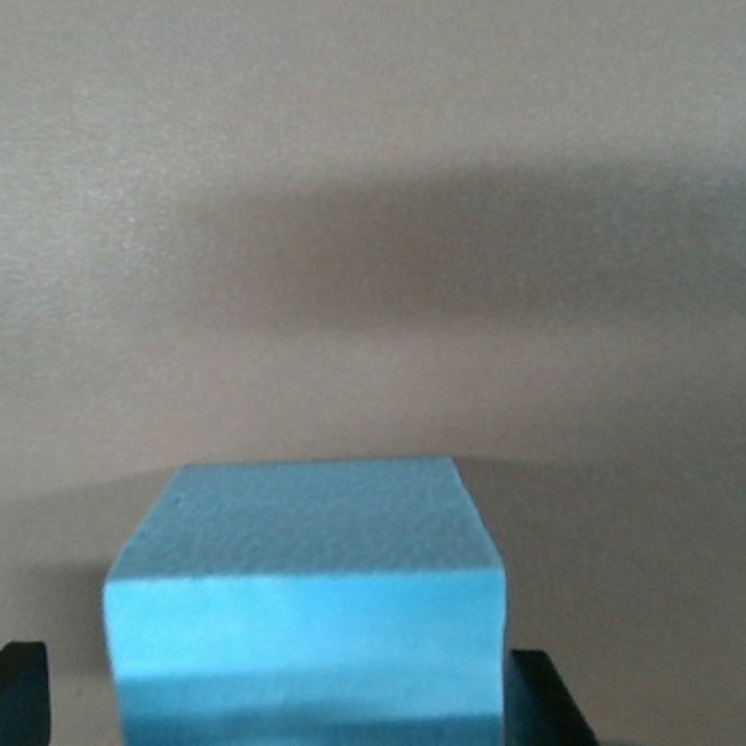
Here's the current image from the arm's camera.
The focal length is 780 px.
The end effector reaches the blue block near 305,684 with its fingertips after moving 0.007 m right, 0.027 m up and 0.052 m back.
